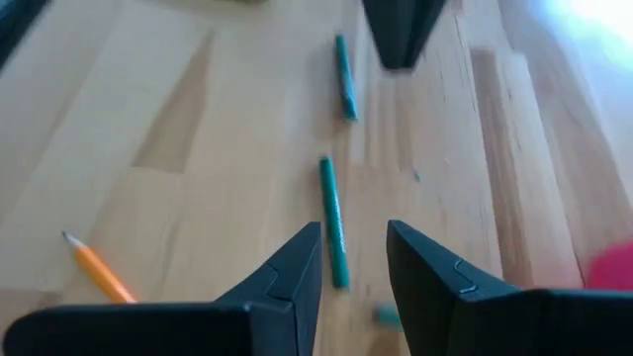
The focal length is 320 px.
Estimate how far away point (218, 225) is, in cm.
16.9
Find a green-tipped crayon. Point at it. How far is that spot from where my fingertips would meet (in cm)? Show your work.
Where the fingertips would meet: at (355, 234), depth ≈ 10.9 cm
Green-tipped crayon: at (328, 177), depth ≈ 18.2 cm
Ahead = object depth - fingertip depth = 18.2 - 10.9 = 7.3 cm
Right of the fingertips ≈ -0.8 cm
Down from the fingertips ≈ -2.0 cm
Distance = sqrt(ahead^2 + right^2 + down^2) = sqrt(7.3^2 + (-0.8)^2 + (-2.0)^2) = 7.6 cm
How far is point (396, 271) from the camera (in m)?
0.09
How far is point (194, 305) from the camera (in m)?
0.04
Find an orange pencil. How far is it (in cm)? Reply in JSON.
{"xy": [86, 257], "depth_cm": 15.5}
